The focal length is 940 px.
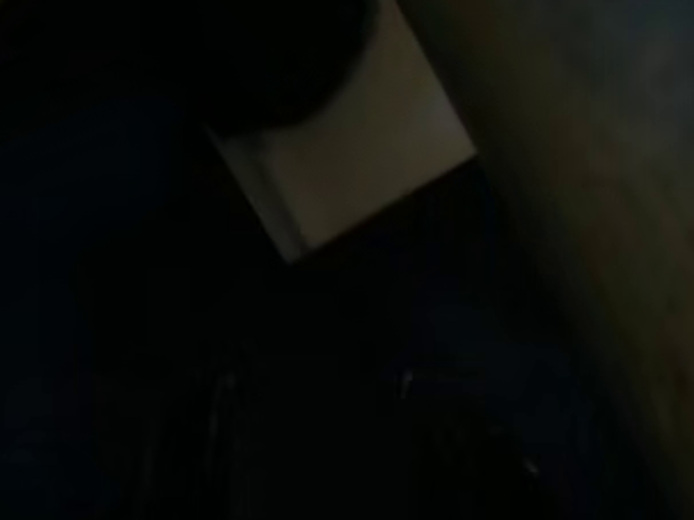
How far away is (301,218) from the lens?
0.475 metres

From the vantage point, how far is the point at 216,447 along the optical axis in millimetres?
93

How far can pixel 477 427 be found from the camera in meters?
0.097

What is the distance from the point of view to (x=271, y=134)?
18.88 inches

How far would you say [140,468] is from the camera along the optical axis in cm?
8.7

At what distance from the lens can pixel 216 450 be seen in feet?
0.305
